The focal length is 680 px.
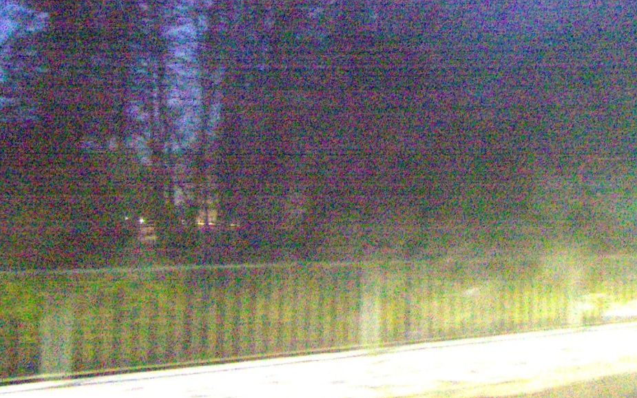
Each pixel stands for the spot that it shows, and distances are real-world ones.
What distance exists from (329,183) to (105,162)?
6.77 meters

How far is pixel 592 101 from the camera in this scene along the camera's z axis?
62.6 ft

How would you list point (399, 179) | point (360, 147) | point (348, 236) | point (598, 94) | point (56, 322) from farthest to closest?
point (399, 179) > point (598, 94) > point (348, 236) > point (360, 147) > point (56, 322)

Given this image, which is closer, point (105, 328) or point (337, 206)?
point (105, 328)

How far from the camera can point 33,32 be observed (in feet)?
53.3

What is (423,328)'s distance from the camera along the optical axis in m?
12.4

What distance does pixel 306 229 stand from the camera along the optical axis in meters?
16.2

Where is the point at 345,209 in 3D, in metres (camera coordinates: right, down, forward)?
(0.67, 0.25, 16.48)

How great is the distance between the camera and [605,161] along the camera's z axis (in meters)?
57.2

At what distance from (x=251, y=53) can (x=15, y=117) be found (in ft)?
19.0

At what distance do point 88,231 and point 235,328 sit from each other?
9707 mm

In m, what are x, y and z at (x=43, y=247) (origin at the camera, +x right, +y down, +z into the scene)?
(-4.65, 0.79, 11.67)

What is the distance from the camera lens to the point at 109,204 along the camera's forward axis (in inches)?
483

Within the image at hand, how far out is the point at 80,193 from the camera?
466 inches

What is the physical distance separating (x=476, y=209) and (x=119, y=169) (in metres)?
11.6

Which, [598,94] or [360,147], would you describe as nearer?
[360,147]

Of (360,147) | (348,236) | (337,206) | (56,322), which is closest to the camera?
(56,322)

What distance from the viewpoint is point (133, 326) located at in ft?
41.1

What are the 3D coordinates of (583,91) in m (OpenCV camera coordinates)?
(7.45, -2.88, 18.76)

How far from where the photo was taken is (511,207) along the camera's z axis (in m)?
21.8

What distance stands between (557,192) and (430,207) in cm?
425

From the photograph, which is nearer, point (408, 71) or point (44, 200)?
point (44, 200)

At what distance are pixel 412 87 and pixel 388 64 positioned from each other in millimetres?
2013
